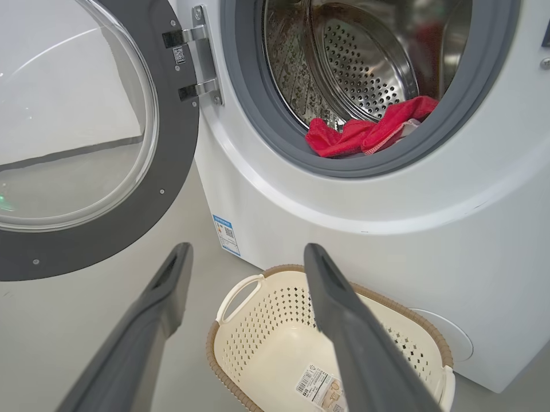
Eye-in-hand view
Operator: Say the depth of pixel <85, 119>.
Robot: approx. 34.2 cm
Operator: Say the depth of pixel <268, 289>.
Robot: approx. 47.7 cm
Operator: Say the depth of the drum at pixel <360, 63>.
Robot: approx. 60.2 cm
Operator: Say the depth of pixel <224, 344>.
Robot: approx. 40.9 cm
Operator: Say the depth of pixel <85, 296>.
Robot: approx. 62.6 cm
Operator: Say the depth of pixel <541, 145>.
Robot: approx. 24.9 cm
